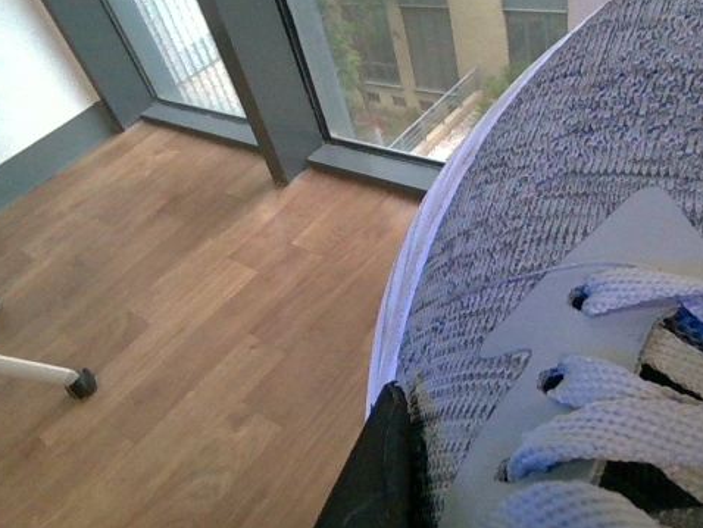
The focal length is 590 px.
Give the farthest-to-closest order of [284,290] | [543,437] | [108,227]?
[108,227] > [284,290] > [543,437]

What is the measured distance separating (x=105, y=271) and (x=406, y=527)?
130.3cm

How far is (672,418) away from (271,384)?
0.862 meters

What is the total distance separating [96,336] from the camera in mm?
1091

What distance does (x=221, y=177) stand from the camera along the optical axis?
4.731ft

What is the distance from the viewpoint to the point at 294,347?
94.3cm

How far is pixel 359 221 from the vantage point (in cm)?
116.7

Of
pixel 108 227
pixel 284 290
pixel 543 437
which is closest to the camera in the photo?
pixel 543 437

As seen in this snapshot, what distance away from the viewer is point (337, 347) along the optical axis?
36.16 inches

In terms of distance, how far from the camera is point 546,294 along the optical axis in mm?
87

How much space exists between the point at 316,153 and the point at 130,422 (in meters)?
0.752

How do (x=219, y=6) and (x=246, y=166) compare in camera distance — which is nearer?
(x=219, y=6)

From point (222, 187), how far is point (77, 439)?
68.1 cm

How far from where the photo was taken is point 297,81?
1288 mm

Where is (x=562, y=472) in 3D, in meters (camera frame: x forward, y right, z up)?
(0.065, 0.024, -0.024)

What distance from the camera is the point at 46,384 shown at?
1.031 meters

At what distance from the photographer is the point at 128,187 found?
1.529 m

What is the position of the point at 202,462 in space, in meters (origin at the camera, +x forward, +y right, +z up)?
(0.816, -0.210, -0.279)

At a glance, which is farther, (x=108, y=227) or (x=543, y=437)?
(x=108, y=227)

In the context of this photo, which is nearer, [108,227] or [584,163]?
[584,163]

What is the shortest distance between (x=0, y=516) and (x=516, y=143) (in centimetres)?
98.1

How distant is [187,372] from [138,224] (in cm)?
54.3

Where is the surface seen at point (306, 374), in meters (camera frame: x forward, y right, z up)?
(0.891, -0.068, -0.168)
